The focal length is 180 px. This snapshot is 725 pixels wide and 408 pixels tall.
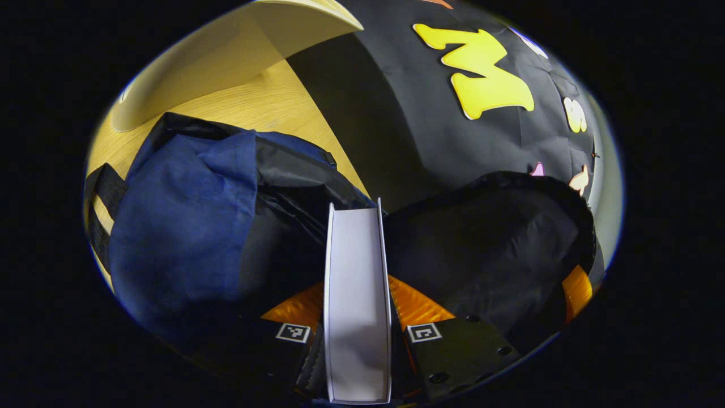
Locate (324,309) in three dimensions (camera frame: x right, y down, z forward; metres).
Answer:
(-0.021, 0.069, 0.088)

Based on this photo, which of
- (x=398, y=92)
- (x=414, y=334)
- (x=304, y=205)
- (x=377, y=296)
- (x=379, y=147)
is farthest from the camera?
(x=379, y=147)

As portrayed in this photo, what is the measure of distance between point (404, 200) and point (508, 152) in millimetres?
366

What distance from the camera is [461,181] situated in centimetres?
44.3

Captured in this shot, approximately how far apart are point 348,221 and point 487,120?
1.565 feet

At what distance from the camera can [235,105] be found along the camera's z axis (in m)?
0.144

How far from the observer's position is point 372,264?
0.110 m

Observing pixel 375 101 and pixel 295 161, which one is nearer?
pixel 295 161

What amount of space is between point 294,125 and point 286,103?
0.178ft

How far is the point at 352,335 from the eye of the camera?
0.078 m

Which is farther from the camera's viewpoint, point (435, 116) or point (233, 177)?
point (435, 116)

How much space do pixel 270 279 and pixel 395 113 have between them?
1.373ft

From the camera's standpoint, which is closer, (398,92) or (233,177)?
(233,177)

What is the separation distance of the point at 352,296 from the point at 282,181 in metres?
0.111

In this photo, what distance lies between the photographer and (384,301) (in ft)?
0.304

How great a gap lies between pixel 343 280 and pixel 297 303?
0.036 meters

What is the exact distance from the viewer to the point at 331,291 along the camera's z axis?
0.323ft

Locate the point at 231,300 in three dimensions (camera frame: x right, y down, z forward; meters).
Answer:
(-0.091, 0.076, 0.085)

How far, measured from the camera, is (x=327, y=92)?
33.3 centimetres

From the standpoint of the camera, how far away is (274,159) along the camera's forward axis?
129mm

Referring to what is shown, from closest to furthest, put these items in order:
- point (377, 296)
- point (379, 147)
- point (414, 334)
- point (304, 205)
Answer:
point (414, 334) < point (377, 296) < point (304, 205) < point (379, 147)

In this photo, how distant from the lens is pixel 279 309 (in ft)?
0.278

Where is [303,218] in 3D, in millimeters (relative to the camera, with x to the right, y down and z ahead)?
(-57, 14, 173)
